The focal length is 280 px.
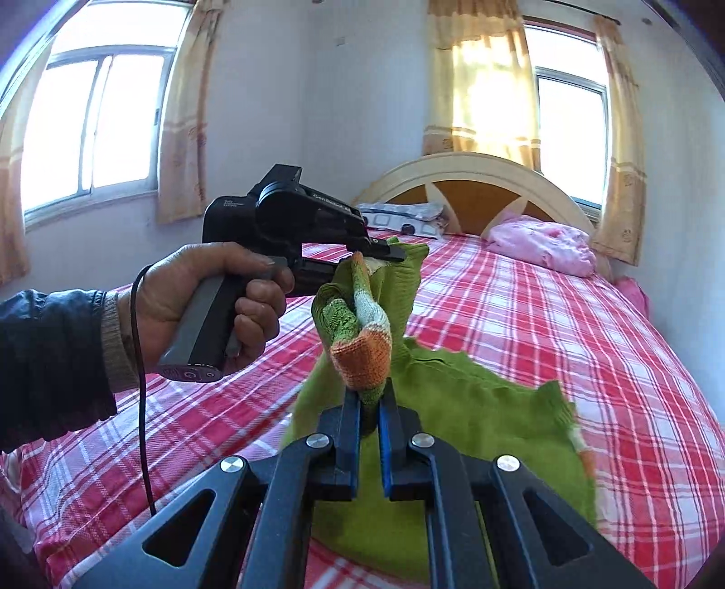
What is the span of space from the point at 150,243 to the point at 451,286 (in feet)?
5.166

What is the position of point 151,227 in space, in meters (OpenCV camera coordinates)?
(-1.221, -0.483, 1.182)

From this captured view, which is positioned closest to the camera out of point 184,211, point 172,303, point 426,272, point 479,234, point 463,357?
point 172,303

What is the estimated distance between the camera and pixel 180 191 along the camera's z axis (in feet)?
3.900

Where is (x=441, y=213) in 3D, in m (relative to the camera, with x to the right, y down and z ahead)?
(0.465, -0.601, 1.584)

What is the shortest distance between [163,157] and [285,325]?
144.2 centimetres

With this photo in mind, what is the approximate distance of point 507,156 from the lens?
4.334ft

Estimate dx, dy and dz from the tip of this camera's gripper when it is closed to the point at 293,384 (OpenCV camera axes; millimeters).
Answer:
(-84, 47, 177)

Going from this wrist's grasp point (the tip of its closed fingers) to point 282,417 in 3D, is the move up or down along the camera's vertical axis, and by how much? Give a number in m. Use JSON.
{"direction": "down", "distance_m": 0.071}

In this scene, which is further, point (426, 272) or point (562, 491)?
point (426, 272)

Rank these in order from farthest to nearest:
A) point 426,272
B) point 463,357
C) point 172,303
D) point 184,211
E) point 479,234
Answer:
point 479,234
point 184,211
point 426,272
point 463,357
point 172,303

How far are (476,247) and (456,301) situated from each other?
80.2 centimetres

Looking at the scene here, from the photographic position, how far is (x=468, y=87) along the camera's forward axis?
1.217 m

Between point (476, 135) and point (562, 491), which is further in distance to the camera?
point (476, 135)

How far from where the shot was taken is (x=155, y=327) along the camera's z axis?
130 millimetres

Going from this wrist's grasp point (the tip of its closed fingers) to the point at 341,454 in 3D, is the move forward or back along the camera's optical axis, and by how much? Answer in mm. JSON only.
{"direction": "back", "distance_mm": 57}

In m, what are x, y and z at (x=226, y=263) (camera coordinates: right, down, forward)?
(-0.090, -0.031, 0.163)

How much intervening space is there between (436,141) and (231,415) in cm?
179.7

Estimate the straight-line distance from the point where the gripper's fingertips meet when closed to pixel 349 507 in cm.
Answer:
11.9

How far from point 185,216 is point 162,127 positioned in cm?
57.1

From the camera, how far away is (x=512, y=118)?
1193 millimetres

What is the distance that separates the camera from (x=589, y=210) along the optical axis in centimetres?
119.0

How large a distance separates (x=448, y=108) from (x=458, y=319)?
156.9 centimetres

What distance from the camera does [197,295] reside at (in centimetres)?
14.9

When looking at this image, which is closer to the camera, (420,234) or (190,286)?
(190,286)

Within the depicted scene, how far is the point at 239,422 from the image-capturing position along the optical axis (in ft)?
0.803

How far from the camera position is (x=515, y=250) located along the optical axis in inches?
43.22
